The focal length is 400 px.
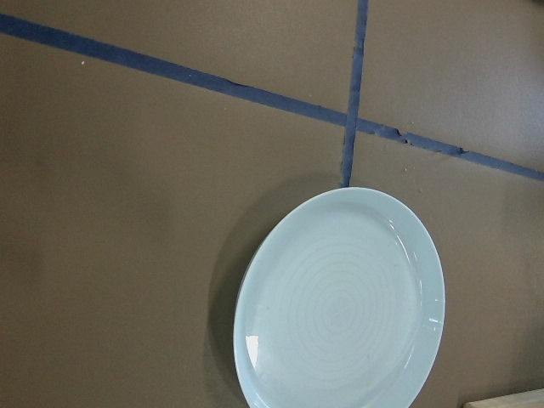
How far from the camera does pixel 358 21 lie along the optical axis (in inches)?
12.08

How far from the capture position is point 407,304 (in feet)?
1.089

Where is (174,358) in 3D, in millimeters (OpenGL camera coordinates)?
(-60, -94, -244)

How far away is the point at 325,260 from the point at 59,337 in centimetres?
17.6

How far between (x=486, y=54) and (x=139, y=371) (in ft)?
1.323

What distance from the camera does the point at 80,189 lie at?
0.218 m

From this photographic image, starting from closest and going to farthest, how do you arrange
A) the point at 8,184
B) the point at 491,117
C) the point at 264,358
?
1. the point at 8,184
2. the point at 264,358
3. the point at 491,117

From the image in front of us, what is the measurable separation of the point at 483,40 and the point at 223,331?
356 millimetres

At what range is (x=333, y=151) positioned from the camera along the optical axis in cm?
29.8

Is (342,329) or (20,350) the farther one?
(342,329)

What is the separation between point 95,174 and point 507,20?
0.414m

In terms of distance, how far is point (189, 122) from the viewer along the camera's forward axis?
0.246 meters

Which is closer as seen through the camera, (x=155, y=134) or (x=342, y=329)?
(x=155, y=134)

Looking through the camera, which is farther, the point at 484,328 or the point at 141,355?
the point at 484,328

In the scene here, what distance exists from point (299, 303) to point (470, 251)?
0.194 metres

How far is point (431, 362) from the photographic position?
32.5cm

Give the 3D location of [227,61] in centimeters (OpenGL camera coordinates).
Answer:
(-2.9, 9.4, -25.7)

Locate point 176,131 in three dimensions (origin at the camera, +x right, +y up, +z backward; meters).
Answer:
(-0.059, 0.046, -0.242)

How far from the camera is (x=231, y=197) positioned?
260 mm

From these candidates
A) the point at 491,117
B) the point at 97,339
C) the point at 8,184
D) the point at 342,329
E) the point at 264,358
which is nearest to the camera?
the point at 8,184

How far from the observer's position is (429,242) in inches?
12.64

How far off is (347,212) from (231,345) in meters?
0.125

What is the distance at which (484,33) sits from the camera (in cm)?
37.8
